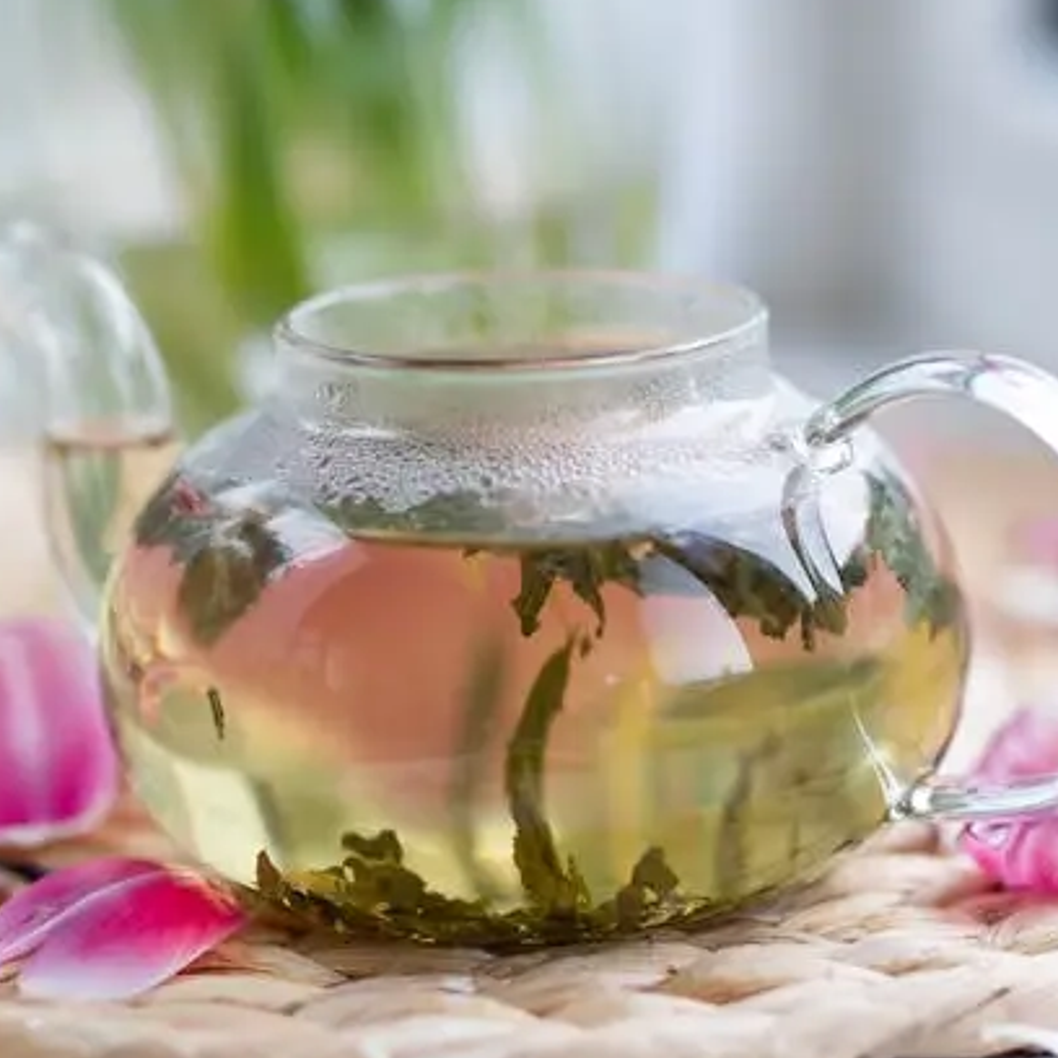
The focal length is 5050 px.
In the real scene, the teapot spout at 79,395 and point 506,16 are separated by 0.148 meters, point to point.
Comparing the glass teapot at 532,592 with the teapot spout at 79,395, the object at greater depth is the teapot spout.
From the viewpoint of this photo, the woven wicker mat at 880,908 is 0.778 meters away.
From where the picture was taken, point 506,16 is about 0.948 meters away.
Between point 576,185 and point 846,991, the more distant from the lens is point 576,185.
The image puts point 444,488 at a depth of 0.747 meters.
